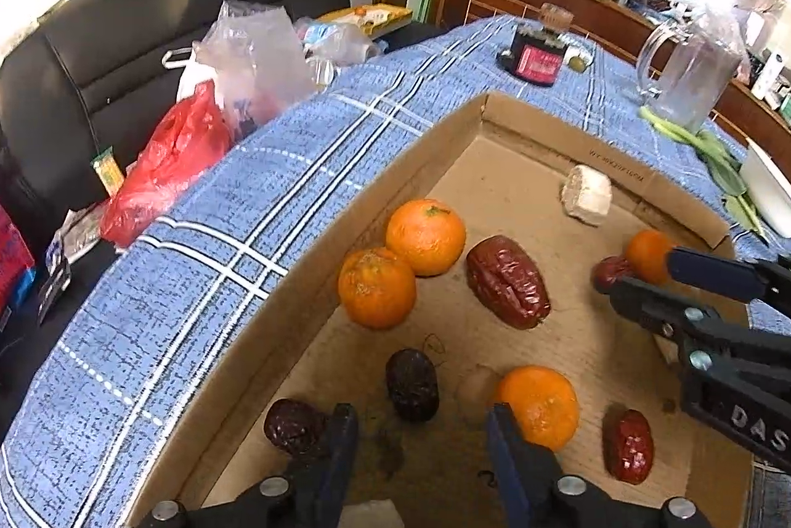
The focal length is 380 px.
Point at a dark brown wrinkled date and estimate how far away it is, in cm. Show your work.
Pixel: (505, 280)
Endpoints: (476, 245), (541, 320)
Size in the image = √((541 − 476)² + (320 − 245)²) = 99 px
Physical size ≈ 4.3 cm
Distance from the camera = focal length × physical size ÷ size in the image = 380 × 4.3 ÷ 99 = 16.5 cm
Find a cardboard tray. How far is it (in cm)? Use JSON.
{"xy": [498, 158], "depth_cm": 23.9}
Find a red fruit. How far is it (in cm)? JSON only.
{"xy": [628, 445], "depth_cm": 13.0}
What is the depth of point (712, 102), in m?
0.306
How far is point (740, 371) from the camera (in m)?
0.080
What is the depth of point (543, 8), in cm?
26.5
